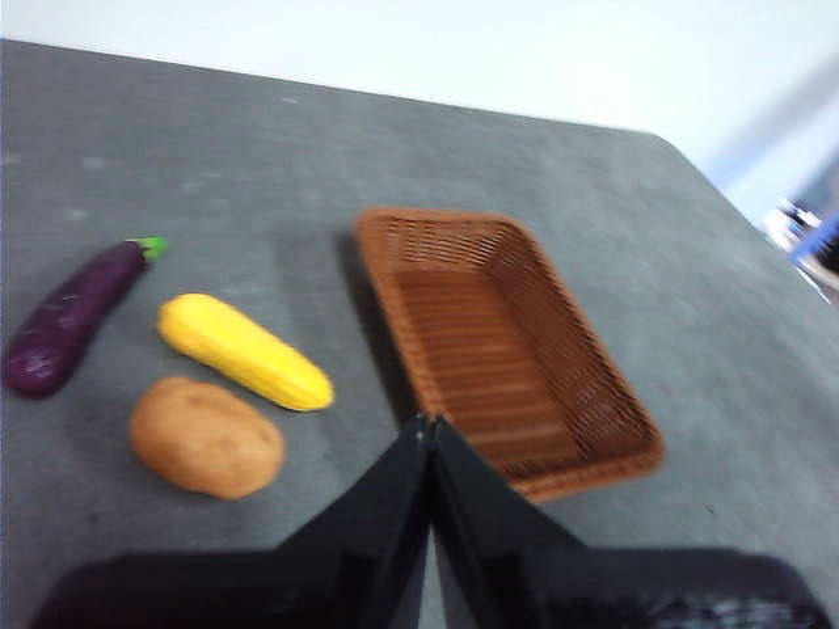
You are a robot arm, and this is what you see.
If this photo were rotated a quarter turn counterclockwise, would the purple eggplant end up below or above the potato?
Below
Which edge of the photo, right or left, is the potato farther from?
Right
